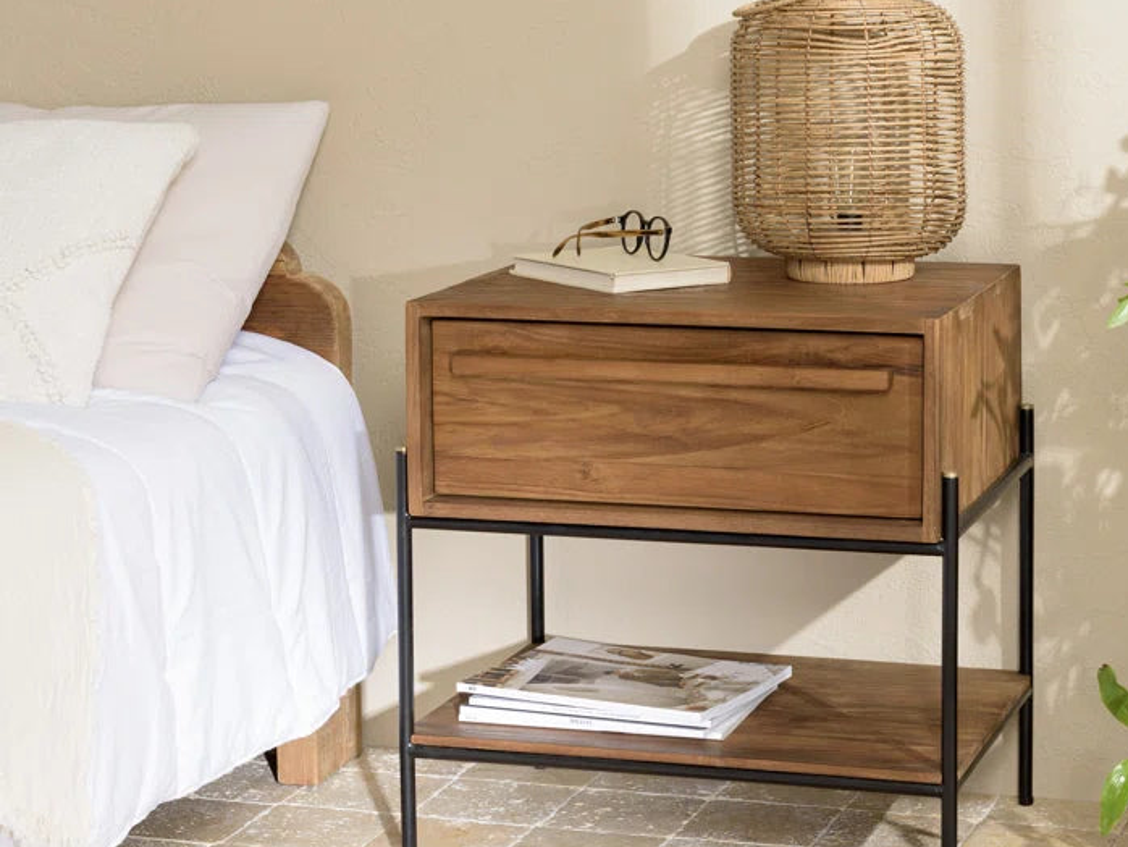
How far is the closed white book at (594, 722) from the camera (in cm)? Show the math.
Endpoints: (457, 718), (745, 718)
Physical size ≈ 33.9 cm
Apparent size = 745 - 457 = 288 px
Focal length ≈ 1980 px
Distance = focal length * physical size / apparent size = 1980 * 33.9 / 288 = 233.1 cm
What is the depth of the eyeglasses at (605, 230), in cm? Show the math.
Endpoints: (557, 244), (670, 248)
Physical size ≈ 14.1 cm
Apparent size = sqrt((670 - 557)^2 + (248 - 244)^2) = 113 px
Distance = focal length * physical size / apparent size = 1980 * 14.1 / 113 = 247.1 cm
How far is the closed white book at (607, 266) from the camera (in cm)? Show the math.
Endpoints: (510, 269), (730, 269)
Physical size ≈ 25.2 cm
Apparent size = 730 - 510 = 220 px
Distance = focal length * physical size / apparent size = 1980 * 25.2 / 220 = 226.8 cm
